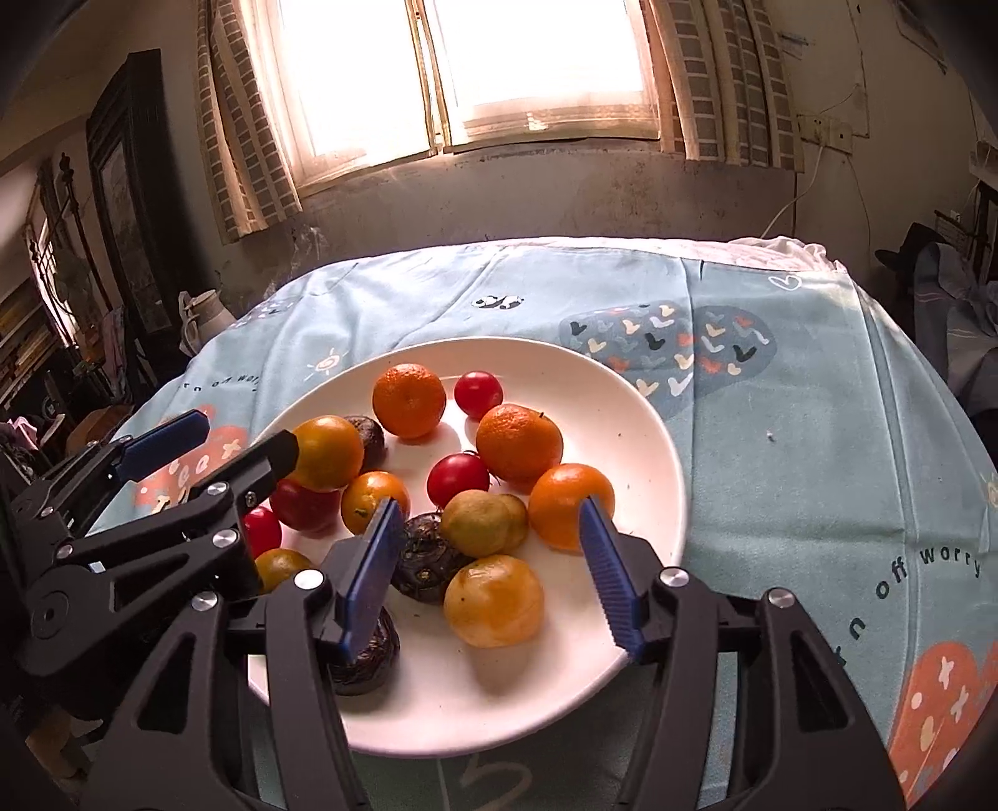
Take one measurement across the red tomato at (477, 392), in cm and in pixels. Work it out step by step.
Physical span ~ 2.9 cm
Opposite edges: (459, 407), (496, 378)
Span in the image = sqrt((496 - 459)**2 + (407 - 378)**2) = 47 px
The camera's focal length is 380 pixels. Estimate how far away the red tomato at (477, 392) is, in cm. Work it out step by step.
Distance from the camera = focal length * physical span / span in the image = 380 * 2.9 / 47 = 23.4 cm
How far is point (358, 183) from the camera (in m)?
0.91
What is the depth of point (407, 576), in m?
0.15
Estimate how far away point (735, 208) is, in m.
0.73
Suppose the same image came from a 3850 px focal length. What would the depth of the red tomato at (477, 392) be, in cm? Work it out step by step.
Distance from the camera = focal length * physical span / span in the image = 3850 * 2.9 / 47 = 237.6 cm
